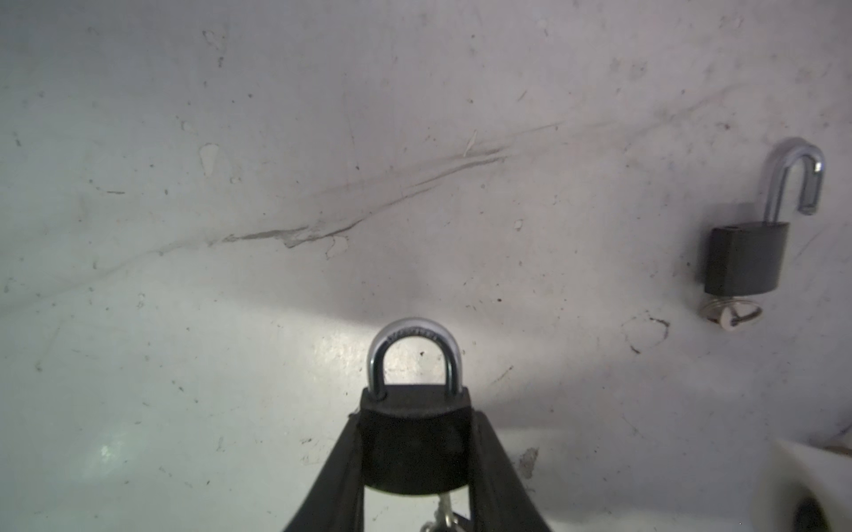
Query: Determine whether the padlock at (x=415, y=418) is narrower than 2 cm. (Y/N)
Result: N
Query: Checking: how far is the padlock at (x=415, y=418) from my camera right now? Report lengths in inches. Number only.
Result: 3.2
